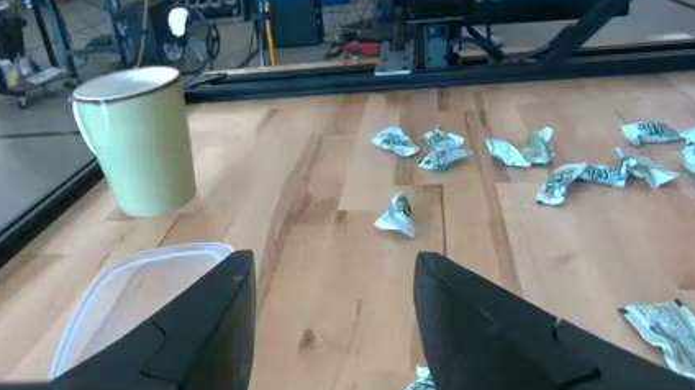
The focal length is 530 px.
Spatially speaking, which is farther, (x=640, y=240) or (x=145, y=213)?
(x=145, y=213)

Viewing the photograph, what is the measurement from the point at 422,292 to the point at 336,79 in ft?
1.524

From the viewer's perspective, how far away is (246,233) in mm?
349

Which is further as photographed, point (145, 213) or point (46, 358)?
point (145, 213)

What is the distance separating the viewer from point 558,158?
1.256 feet

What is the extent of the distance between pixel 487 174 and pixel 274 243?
15.3cm

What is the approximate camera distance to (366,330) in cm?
27.1

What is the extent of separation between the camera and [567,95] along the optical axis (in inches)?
18.01

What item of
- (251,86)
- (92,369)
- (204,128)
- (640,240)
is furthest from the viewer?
(251,86)

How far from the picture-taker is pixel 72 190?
406 millimetres

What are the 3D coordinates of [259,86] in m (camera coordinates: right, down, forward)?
(-0.095, -0.117, 0.561)

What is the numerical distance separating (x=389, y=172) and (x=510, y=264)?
12.1 cm

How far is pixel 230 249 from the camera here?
1.087ft

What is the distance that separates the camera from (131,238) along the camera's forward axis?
1.178 feet

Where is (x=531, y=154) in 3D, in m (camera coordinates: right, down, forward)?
(0.128, -0.028, 0.388)

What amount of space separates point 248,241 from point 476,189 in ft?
0.505

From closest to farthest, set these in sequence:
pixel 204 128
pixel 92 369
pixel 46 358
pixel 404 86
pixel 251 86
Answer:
pixel 92 369 < pixel 46 358 < pixel 204 128 < pixel 404 86 < pixel 251 86

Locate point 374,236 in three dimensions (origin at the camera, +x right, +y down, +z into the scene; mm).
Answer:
(16, 26, 332)

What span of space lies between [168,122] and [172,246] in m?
0.090

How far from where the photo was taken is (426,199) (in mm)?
360

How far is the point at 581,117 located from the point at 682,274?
0.177 m

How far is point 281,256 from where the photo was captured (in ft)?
1.069

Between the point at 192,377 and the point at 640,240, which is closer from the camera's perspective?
the point at 192,377
